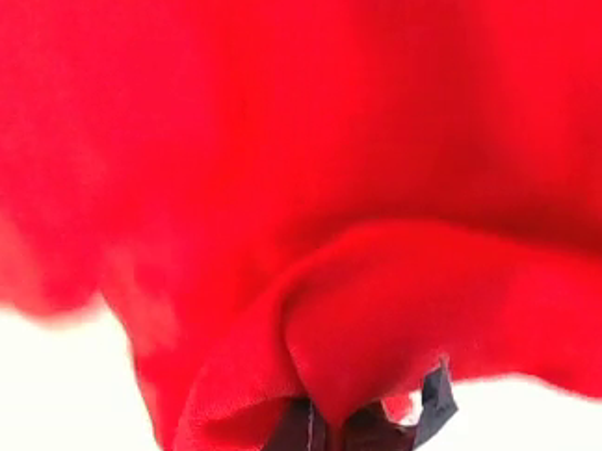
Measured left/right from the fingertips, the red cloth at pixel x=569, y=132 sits 4.6 cm to the right.
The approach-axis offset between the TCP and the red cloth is 4.2 cm.
